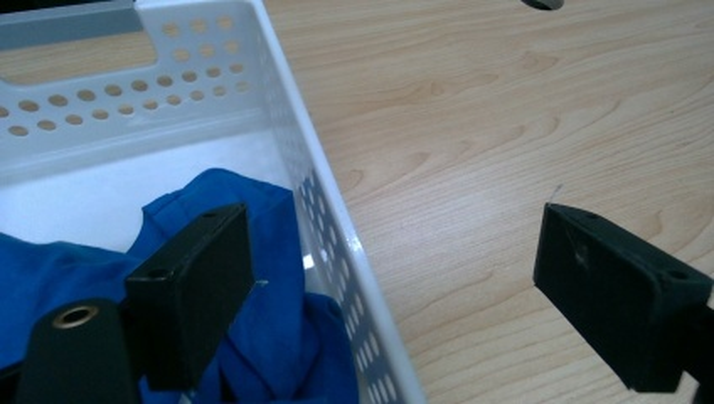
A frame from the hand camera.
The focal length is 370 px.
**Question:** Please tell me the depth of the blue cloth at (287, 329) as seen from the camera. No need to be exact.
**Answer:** ~17 centimetres

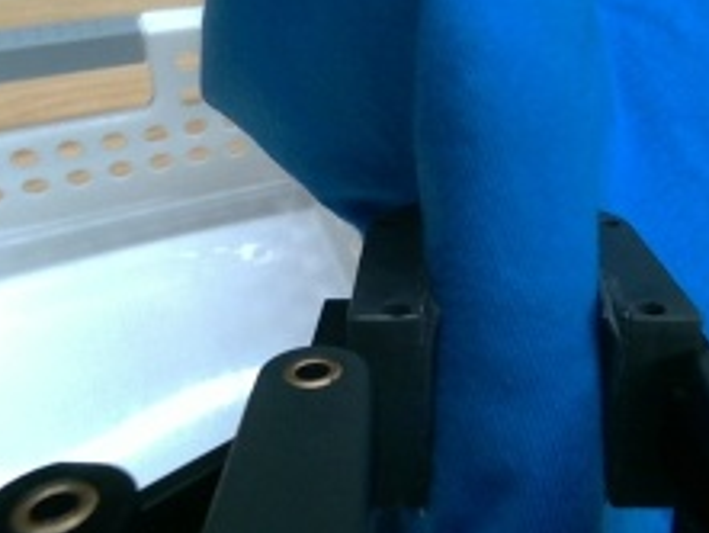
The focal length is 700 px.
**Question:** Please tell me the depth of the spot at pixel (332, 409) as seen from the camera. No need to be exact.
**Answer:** ~7 centimetres

